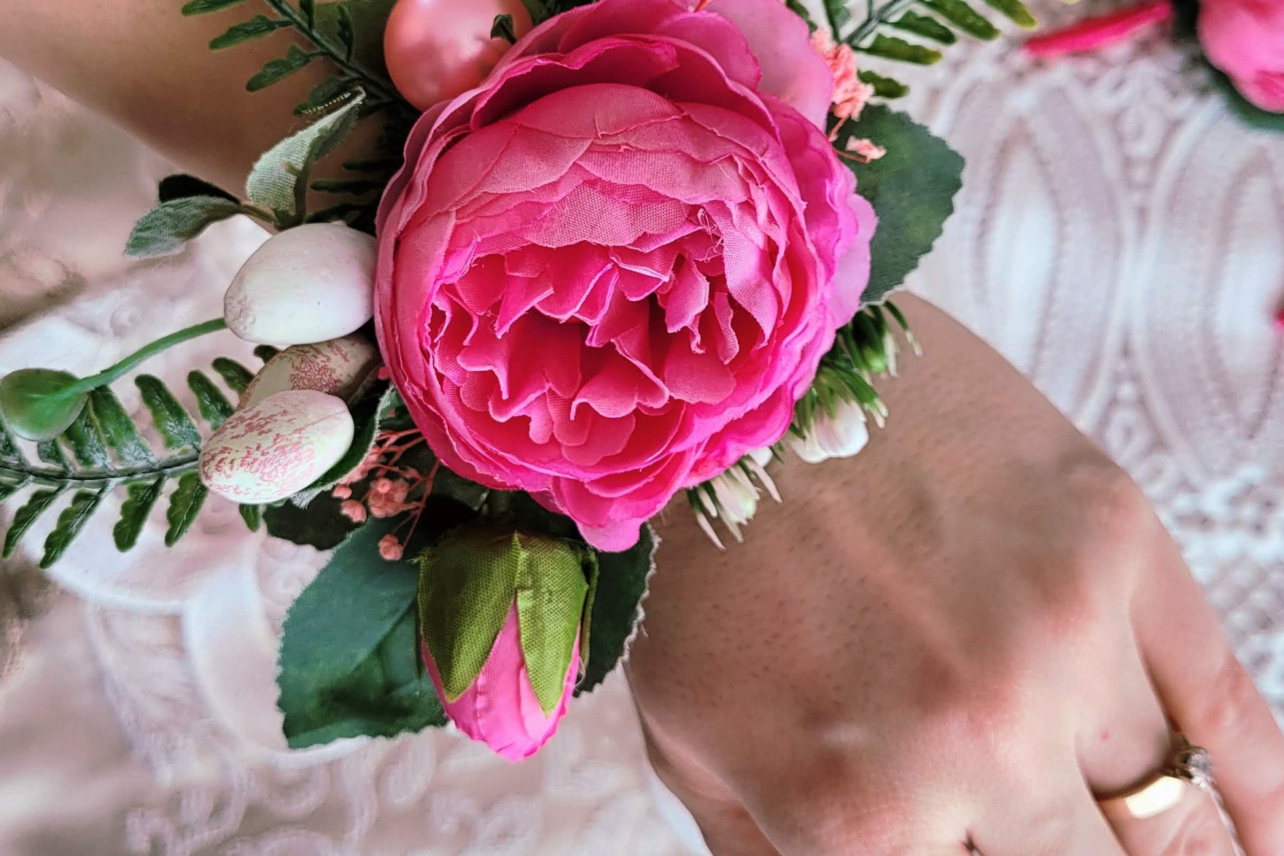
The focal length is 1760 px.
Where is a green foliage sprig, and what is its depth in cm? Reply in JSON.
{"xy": [60, 461], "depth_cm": 26.2}
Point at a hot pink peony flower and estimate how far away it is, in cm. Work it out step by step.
Position in the image: (615, 264)
Opposite edges: (510, 487), (725, 19)
Size in the image = √((725 - 510)² + (487 - 19)²) = 515 px
Physical size ≈ 6.6 cm
Depth = focal length · physical size / size in the image = 1760 · 6.6 / 515 = 22.6 cm
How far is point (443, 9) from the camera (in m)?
0.245
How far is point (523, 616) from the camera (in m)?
0.249
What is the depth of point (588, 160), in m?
0.216
